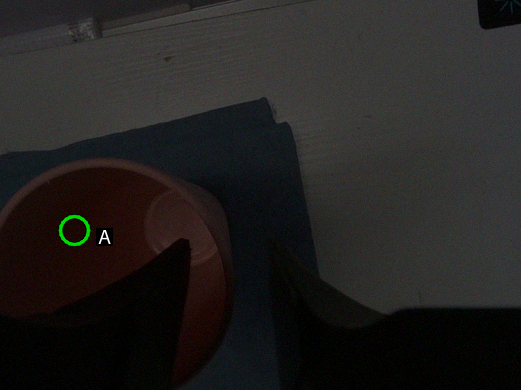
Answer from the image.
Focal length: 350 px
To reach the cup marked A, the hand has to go left.
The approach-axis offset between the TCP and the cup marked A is 0.009 m.
